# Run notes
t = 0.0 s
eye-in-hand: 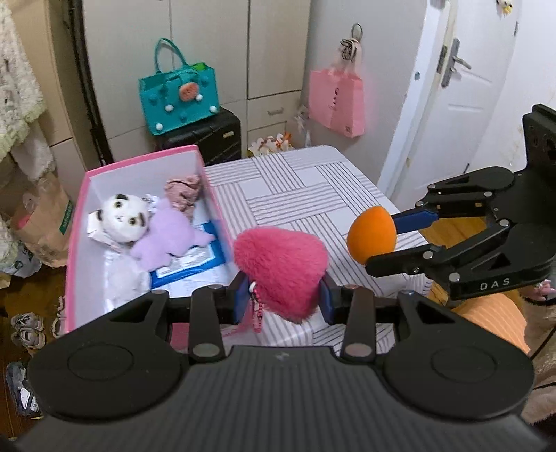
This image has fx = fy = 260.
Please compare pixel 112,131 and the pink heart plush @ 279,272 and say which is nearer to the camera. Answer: The pink heart plush @ 279,272
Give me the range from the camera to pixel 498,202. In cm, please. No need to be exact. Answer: 15 centimetres
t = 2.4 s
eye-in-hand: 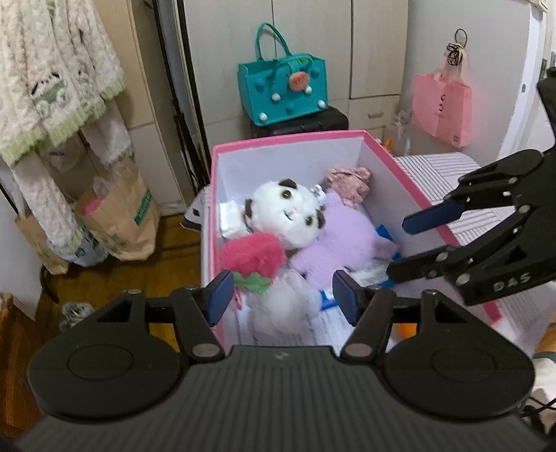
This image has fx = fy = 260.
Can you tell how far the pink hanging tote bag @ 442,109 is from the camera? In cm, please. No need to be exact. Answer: 87 centimetres
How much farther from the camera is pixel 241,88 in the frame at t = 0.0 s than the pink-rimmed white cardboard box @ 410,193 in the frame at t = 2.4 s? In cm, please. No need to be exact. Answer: 89 centimetres
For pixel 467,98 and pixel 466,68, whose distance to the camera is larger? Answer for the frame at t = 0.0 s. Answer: Pixel 467,98
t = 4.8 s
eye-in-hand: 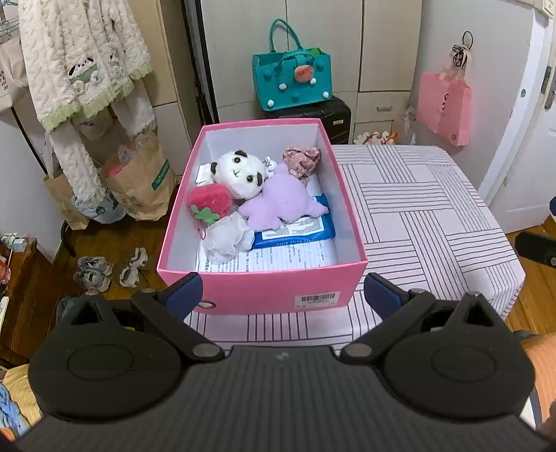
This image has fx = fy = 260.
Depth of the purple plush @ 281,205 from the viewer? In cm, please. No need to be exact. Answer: 37 centimetres
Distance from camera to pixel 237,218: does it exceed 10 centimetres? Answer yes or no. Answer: Yes
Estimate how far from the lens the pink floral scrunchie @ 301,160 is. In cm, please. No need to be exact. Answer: 40 centimetres
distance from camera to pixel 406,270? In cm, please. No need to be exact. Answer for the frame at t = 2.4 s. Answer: 16 centimetres
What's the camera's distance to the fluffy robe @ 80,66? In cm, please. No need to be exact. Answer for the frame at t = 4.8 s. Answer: 51 centimetres
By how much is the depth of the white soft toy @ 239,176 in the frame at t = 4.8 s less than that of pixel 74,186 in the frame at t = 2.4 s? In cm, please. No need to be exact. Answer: 59 centimetres
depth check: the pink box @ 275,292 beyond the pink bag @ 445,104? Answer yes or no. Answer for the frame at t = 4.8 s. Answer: No
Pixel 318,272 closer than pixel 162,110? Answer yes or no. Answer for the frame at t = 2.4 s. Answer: Yes
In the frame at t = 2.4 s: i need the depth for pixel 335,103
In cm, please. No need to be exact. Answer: 110 centimetres
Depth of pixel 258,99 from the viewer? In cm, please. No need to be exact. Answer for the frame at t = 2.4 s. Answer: 79 centimetres
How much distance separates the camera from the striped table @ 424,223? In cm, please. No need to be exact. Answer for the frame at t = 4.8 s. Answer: 40 centimetres
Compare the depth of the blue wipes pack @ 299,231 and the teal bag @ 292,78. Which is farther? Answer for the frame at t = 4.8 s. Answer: The teal bag
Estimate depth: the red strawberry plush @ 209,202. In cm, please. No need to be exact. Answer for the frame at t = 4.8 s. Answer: 33 centimetres
